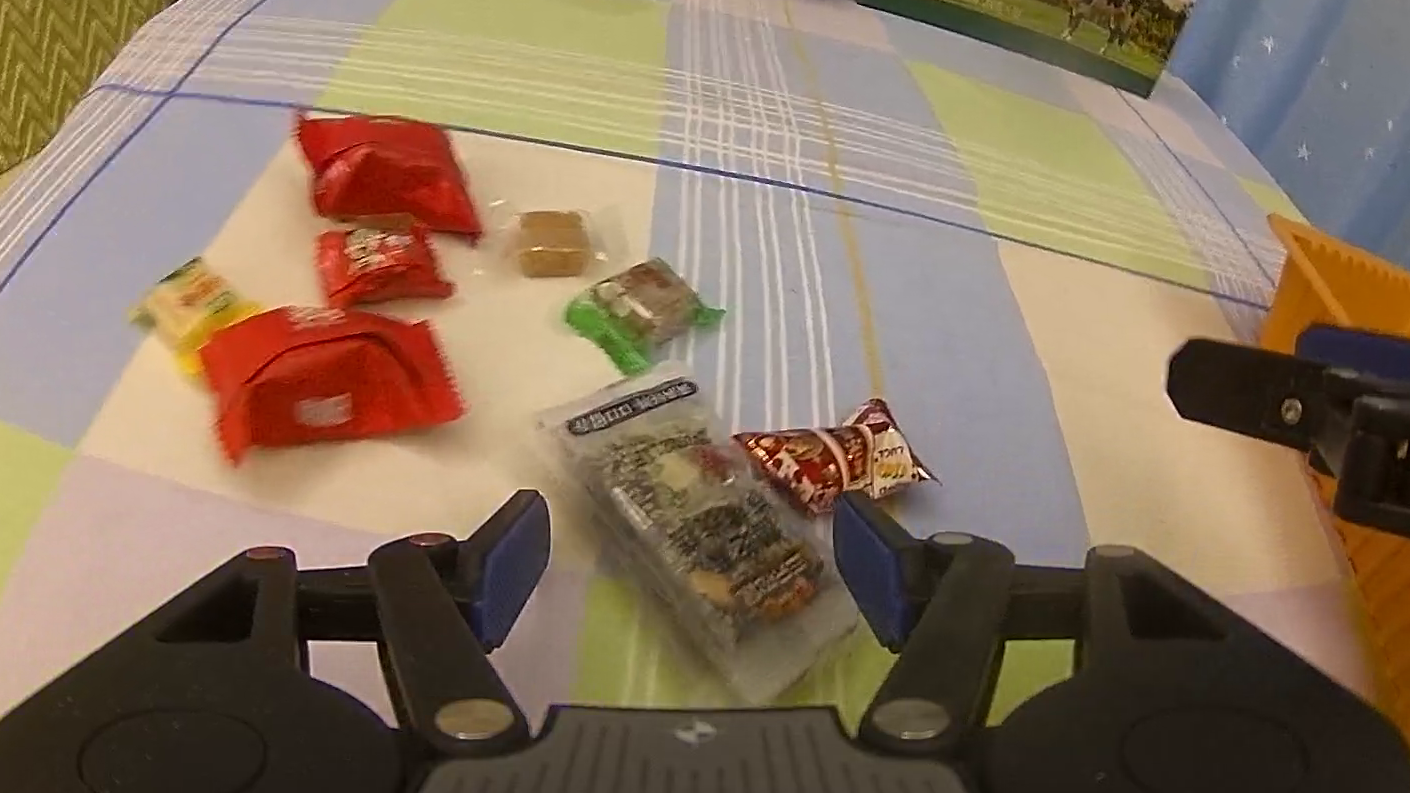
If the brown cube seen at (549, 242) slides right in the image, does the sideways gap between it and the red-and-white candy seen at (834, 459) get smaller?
yes
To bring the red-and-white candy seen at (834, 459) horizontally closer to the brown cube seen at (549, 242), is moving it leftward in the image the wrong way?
no
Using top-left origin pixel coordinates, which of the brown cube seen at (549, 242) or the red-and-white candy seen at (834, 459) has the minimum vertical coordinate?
the brown cube
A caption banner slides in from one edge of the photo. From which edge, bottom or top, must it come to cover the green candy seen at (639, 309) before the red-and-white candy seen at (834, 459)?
top
